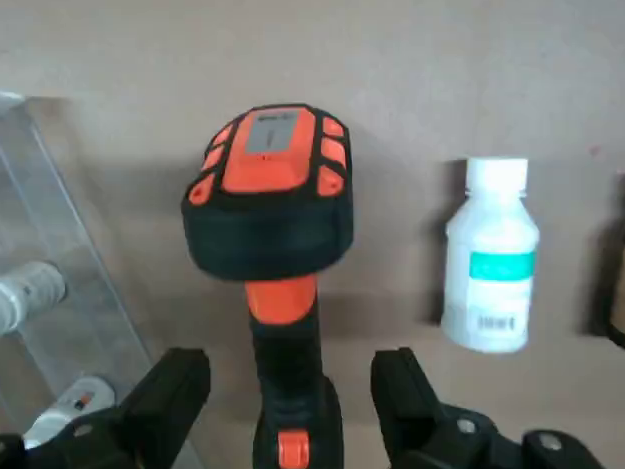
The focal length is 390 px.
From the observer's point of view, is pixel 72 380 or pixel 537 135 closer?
pixel 537 135

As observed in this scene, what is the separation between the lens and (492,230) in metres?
0.188

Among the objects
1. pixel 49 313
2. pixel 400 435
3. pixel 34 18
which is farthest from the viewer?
pixel 49 313

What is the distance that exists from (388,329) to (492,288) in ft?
0.251

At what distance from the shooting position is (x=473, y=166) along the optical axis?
196mm

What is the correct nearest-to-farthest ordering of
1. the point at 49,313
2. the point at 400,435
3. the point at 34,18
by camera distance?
the point at 400,435 < the point at 34,18 < the point at 49,313

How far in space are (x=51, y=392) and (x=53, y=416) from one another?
2.52 inches

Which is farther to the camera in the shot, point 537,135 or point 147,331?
point 147,331

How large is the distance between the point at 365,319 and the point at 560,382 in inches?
5.42

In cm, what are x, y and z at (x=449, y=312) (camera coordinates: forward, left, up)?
(21.2, -7.5, -4.3)

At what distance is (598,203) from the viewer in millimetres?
221

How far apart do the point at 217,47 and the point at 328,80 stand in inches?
2.45

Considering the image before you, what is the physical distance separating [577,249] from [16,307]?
316mm

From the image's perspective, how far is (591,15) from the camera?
0.197 meters

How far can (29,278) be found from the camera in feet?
0.708

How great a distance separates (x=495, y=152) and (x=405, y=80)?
6.5 centimetres

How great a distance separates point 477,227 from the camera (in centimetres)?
19.2

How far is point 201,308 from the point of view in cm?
24.7

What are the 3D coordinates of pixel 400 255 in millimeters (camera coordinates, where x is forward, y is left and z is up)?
(234, -53, -13)

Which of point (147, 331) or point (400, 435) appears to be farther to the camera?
point (147, 331)

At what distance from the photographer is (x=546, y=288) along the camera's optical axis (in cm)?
23.5

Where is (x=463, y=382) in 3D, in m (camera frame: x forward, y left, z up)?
(0.254, -0.100, -0.098)

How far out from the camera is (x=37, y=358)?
25.8 cm
